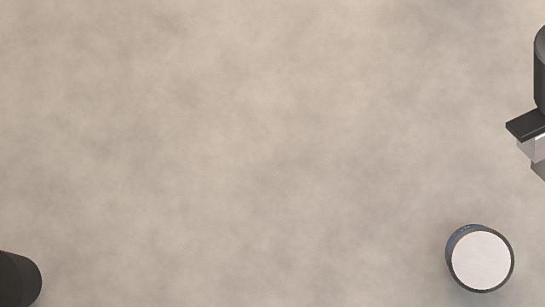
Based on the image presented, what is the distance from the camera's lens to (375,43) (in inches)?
41.89

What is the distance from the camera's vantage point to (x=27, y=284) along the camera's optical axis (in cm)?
104.9

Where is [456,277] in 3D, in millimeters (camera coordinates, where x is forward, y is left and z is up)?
(918, -183, -124)

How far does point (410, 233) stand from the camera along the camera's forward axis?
1047 millimetres

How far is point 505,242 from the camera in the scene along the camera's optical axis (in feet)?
2.99

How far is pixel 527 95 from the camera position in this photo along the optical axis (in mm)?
1033

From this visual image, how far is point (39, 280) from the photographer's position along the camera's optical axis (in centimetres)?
110.2

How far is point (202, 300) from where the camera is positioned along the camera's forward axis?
1081 millimetres

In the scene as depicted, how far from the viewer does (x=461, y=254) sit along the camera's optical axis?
36.11 inches

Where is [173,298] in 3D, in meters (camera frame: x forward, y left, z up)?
(1.087, 0.116, -0.170)

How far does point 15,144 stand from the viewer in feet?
3.70
